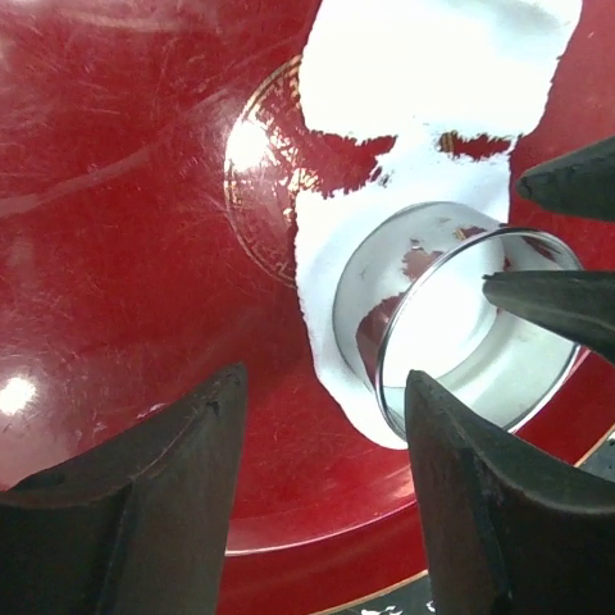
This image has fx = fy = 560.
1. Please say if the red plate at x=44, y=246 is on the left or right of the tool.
Left
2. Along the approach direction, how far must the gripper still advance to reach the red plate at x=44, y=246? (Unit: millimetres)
About 17 mm
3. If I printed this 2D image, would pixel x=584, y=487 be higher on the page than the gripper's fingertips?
No
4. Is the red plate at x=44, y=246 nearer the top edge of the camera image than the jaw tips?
Yes
